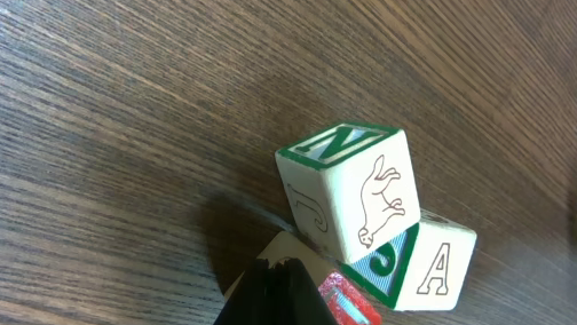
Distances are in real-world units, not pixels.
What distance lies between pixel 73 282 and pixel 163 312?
0.028 m

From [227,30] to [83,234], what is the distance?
68 mm

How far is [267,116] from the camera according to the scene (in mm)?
116

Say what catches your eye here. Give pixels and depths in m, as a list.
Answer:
- red-faced cube [354, 315]: 0.106 m

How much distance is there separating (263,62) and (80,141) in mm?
55

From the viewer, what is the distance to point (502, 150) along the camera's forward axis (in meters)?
0.176

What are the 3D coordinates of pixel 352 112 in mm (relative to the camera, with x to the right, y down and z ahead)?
(22, -18, 132)

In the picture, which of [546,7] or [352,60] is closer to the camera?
[352,60]

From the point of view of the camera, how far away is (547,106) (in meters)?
0.188

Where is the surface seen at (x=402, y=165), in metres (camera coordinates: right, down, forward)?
(0.032, 0.001, 0.106)

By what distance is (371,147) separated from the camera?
0.100 metres

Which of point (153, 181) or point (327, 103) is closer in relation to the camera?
point (153, 181)

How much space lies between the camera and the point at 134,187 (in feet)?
0.333

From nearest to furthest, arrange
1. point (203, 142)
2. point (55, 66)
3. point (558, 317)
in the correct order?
point (55, 66)
point (203, 142)
point (558, 317)

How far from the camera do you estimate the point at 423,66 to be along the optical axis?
14.3cm

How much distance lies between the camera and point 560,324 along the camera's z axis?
238mm

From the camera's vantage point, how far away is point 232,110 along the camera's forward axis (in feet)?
0.363

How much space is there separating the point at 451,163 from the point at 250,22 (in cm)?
10.6
